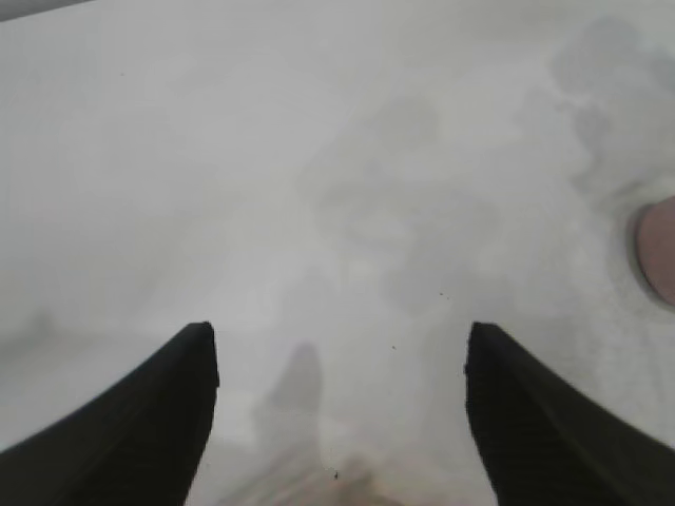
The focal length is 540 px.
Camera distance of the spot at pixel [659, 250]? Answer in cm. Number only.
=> 29.6
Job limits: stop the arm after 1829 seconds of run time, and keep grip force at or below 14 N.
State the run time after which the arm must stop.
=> The arm must stop after 1829 seconds.
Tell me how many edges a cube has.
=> 12 edges
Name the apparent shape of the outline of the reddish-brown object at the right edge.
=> Round, partly cut off
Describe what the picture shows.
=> Two dark gripper fingers reach over a pale, smudged surface, with a rounded reddish-brown object partly in view at the right edge.
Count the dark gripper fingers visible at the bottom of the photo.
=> Two
